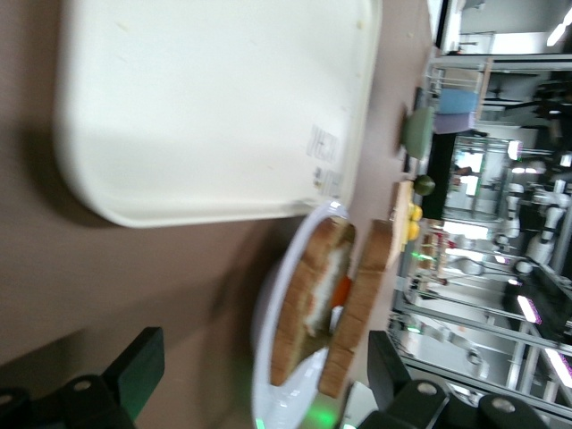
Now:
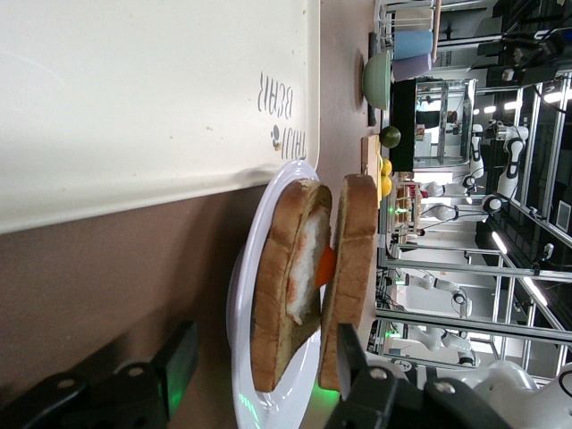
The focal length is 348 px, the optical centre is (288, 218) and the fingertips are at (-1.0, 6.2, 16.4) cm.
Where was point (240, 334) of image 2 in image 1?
[268, 330]
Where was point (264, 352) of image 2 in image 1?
[280, 352]
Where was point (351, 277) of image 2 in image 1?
[360, 302]
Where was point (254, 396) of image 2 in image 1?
[266, 387]
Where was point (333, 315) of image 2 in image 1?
[340, 331]
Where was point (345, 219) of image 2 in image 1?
[364, 255]
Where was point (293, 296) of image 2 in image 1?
[311, 310]
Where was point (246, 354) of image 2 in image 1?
[267, 350]
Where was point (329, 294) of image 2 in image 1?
[339, 315]
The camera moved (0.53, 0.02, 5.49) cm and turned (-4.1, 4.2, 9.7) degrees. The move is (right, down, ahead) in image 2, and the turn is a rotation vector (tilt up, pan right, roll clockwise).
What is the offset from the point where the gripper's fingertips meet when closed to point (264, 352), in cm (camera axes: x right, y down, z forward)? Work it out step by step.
Match in image 1: (280, 352)
Lens distortion: small
Without the rotation = (280, 352) rotated by (4.1, -4.2, -9.7) degrees = (275, 326)
Disparity in y = 326 - 352 = -26 px
Pixels from centre = 326 - 218 = 108 px
Depth = (focal length × move down - pixels from centre × move ahead) / disparity = (348 × 0.02 - 108 × 5.49) / (-26) = (6.96 - 592.92) / (-26) = -585.96 / (-26) = 22.5 cm
Right of the camera = (x - centre x) × depth / focal length = (264 - 288) × 22.5 / 348 = -1.6 cm
Down from the camera = (y - centre y) × depth / focal length = (352 - 218) × 22.5 / 348 = 8.7 cm
From the fingertips = (right, down, depth) - fingertips = (-1.6, 8.7, 22.5) - (-1.0, 6.2, 16.4) = (-0.6, 2.5, 6.1) cm
If I closed now, would that point be between the fingertips? no
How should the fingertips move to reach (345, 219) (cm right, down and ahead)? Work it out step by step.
Match in image 1: (364, 255)
Lens distortion: small
Without the rotation = (364, 255) rotated by (4.1, -4.2, -9.7) degrees = (340, 219)
Disparity in x = 340 - 345 = -5 px, too small to triangulate
Depth ≈ 22.6 cm
Right of the camera = (x - centre x) × depth / focal length = (345 - 288) × 22.6 / 348 = 3.7 cm
Down from the camera = (y - centre y) × depth / focal length = (219 - 218) × 22.6 / 348 = 0.1 cm
From the fingertips = (right, down, depth) - fingertips = (3.7, 0.1, 22.6) - (-1.0, 6.2, 16.4) = (4.7, -6.1, 6.2) cm
If I closed now, would that point be between the fingertips? no
